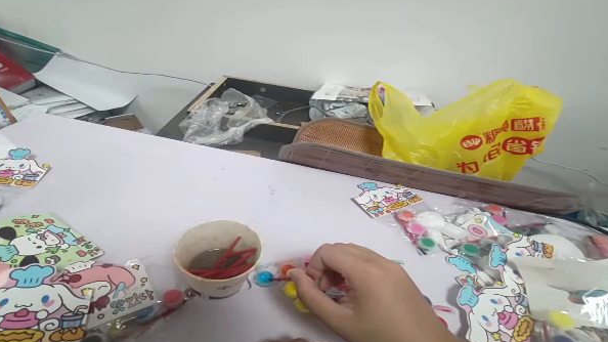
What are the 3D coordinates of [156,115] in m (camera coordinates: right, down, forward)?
(-0.565, -0.282, 1.165)

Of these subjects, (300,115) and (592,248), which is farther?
(300,115)

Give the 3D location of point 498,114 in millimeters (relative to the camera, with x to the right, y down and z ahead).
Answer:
(334, -132, 582)

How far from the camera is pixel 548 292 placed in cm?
36.7

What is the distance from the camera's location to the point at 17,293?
9.50 inches

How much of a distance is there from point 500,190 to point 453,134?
0.157m

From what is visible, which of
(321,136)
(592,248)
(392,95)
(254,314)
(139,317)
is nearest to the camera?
(139,317)

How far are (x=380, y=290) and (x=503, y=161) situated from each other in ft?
1.868

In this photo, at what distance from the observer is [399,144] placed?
602 mm

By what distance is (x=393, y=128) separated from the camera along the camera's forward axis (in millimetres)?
622

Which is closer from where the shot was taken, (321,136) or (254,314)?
(254,314)

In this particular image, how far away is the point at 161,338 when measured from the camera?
0.265m

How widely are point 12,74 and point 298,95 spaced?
0.885 metres

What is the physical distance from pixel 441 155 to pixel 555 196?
0.177 meters

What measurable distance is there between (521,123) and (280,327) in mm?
579

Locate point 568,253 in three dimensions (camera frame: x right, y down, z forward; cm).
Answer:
(31.2, 12.7, 42.3)

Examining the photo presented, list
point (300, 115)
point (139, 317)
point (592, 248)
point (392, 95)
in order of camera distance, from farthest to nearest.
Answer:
1. point (300, 115)
2. point (392, 95)
3. point (592, 248)
4. point (139, 317)

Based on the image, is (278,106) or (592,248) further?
(278,106)

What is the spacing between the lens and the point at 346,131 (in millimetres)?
714

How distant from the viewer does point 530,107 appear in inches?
22.58

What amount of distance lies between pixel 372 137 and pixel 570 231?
1.235ft

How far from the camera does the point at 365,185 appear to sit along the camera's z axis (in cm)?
49.7

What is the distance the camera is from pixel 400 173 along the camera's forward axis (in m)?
0.488
